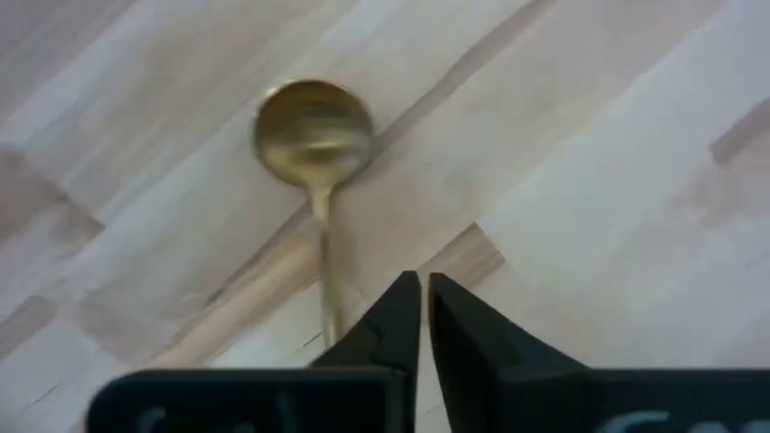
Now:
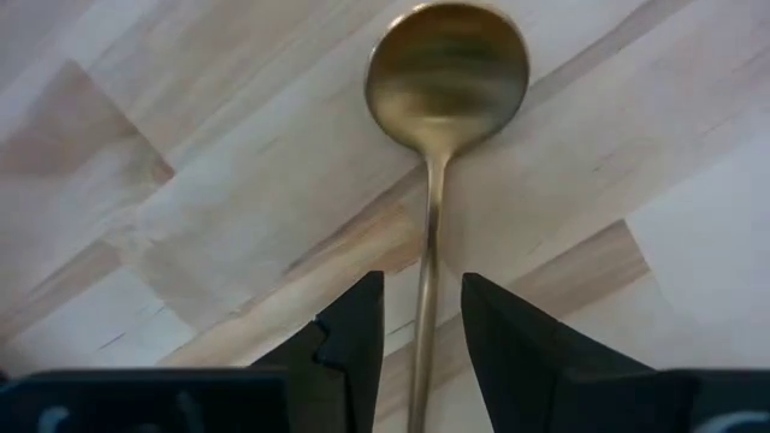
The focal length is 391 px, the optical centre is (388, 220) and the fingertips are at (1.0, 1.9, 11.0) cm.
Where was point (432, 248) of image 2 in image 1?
[328, 267]
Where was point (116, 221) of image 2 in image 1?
[50, 277]
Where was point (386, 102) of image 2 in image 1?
[273, 154]
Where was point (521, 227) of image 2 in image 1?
[398, 239]
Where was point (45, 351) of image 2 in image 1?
out of view
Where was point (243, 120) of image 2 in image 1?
[161, 179]
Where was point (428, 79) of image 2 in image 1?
[301, 134]
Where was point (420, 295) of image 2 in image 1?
[325, 308]
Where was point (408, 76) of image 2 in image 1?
[286, 133]
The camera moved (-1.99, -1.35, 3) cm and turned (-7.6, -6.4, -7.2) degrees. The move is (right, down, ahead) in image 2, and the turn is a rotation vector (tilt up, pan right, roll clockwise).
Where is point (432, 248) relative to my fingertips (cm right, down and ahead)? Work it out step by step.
In image 1: (328, 267)
Lens distortion: small
With the camera's turn undone = (328, 267) rotated by (7.6, 6.4, 7.2) degrees = (370, 210)
Shift in x = 370 - 432 = -62 px
Pixels from centre = 370 - 388 = -18 px
Depth = (focal length · move right - pixels from centre · move ahead) / shift = (391 · (-1.99) - (-18) · 3) / (-62) = (-778.09 - (-54)) / (-62) = -724.09 / (-62) = 11.7 cm
Right of the camera = (x - centre x) · depth / focal length = (432 - 388) · 11.7 / 391 = 1.3 cm
Down from the camera = (y - centre y) · depth / focal length = (248 - 220) · 11.7 / 391 = 0.8 cm
Offset = (right, down, depth) - fingertips = (1.3, 0.8, 11.7) - (1.0, 1.9, 11.0) = (0.3, -1.1, 0.7) cm
Between the fingers? maybe
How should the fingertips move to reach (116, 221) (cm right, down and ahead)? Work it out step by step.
In image 1: (50, 277)
Lens distortion: small
With the camera's turn undone = (50, 277) rotated by (7.6, 6.4, 7.2) degrees = (120, 186)
Shift in y = 186 - 221 = -35 px
Pixels from centre = 186 - 220 = -34 px
Depth = (focal length · move down - pixels from centre · move ahead) / shift = (391 · (-1.35) - (-34) · 3) / (-35) = (-527.85 - (-102)) / (-35) = -425.85 / (-35) = 12.2 cm
Right of the camera = (x - centre x) · depth / focal length = (116 - 388) · 12.2 / 391 = -8.5 cm
Down from the camera = (y - centre y) · depth / focal length = (221 - 220) · 12.2 / 391 = 0.0 cm
Offset = (right, down, depth) - fingertips = (-8.5, 0.0, 12.2) - (1.0, 1.9, 11.0) = (-9.5, -1.9, 1.2) cm
Between the fingers? no
